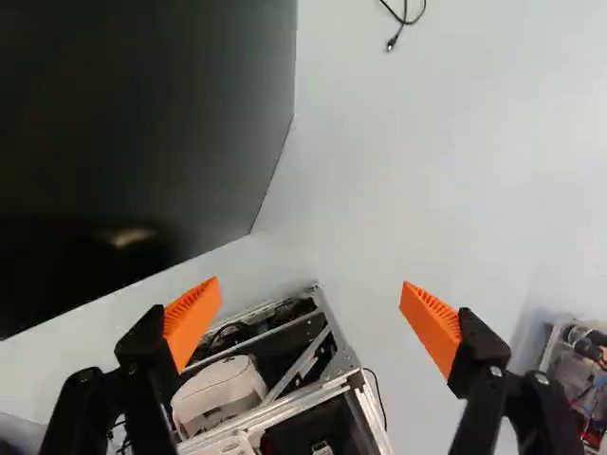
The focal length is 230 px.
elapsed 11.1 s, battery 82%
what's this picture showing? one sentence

A wrist-camera view past an open gripper, with a big dark panel against a pale surface and a metal frame holding electronics below it.

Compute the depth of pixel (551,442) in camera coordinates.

2.9 in

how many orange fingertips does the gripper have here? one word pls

Two

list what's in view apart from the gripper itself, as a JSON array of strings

["large dark panel", "black cable", "metal frame with electronics", "white rounded device", "clear-looking box with wiring", "pale plain surface"]

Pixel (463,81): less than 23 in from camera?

No

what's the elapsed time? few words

11.1 s elapsed

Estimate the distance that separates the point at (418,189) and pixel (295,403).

33.2 in

